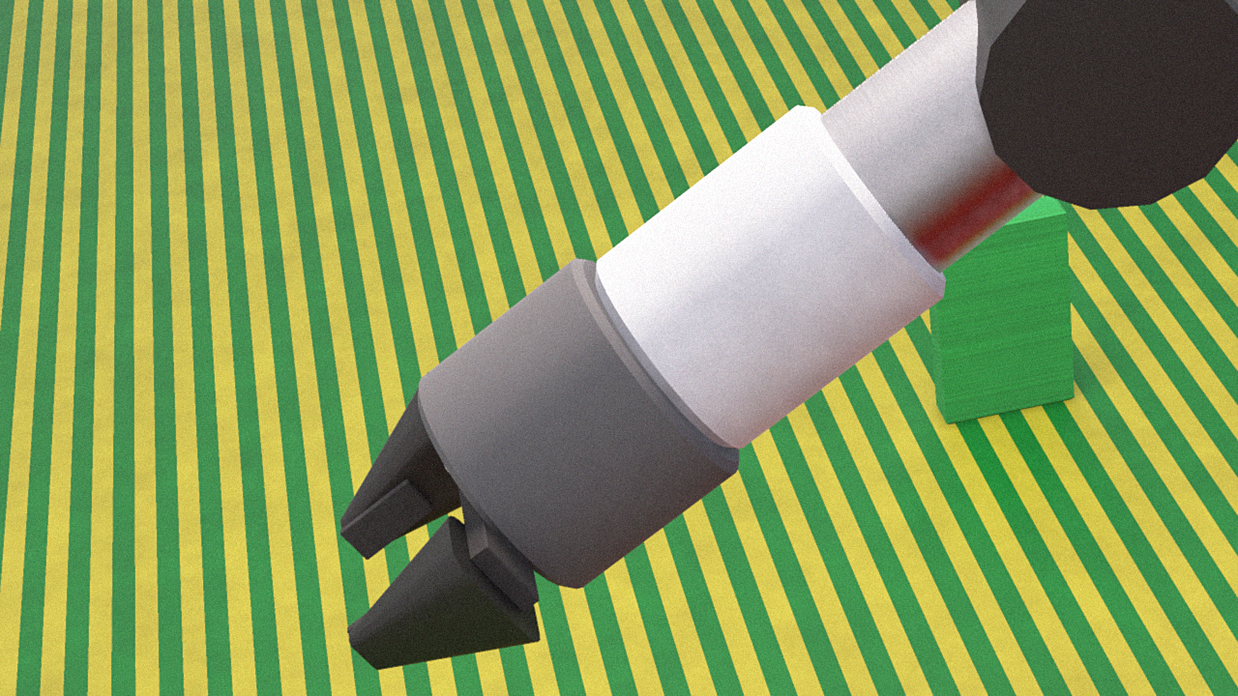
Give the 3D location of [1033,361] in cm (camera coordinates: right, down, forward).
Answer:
(38.2, 1.2, 232.0)

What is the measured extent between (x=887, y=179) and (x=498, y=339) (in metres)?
0.109

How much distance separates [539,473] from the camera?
63.9 centimetres

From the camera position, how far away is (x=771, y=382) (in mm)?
640

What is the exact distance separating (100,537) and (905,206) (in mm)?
1839

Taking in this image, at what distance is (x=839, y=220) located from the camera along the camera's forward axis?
625 millimetres

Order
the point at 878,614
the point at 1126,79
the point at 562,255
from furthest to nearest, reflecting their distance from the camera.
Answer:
the point at 562,255 > the point at 878,614 > the point at 1126,79

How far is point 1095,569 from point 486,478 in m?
1.562

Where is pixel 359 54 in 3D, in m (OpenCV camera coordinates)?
(-0.333, -0.376, 3.227)

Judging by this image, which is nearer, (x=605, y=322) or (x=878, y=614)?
(x=605, y=322)

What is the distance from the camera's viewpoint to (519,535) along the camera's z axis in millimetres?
644

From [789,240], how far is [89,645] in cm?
170.4

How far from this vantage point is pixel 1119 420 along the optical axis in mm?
2316

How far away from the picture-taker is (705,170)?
283.6 cm

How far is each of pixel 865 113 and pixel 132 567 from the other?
5.839 ft

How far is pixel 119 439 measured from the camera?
8.242 feet

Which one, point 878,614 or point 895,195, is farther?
point 878,614

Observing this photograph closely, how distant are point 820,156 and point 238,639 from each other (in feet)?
5.417

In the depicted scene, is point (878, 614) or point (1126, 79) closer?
point (1126, 79)

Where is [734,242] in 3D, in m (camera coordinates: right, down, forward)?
(0.029, -0.027, 0.632)

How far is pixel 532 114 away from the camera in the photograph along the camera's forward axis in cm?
301.4

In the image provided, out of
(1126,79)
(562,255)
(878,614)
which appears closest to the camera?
(1126,79)

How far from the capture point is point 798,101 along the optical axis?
2.951 metres
